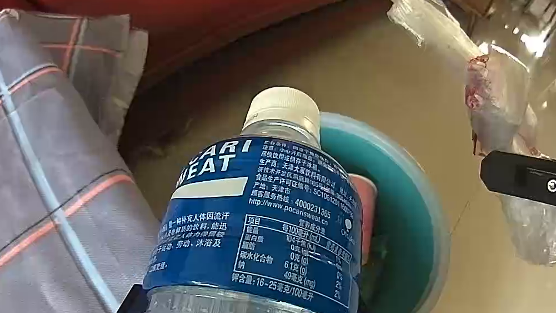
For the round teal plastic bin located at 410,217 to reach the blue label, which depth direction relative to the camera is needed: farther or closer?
closer

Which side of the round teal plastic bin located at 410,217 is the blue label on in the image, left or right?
left

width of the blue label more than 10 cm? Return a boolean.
false

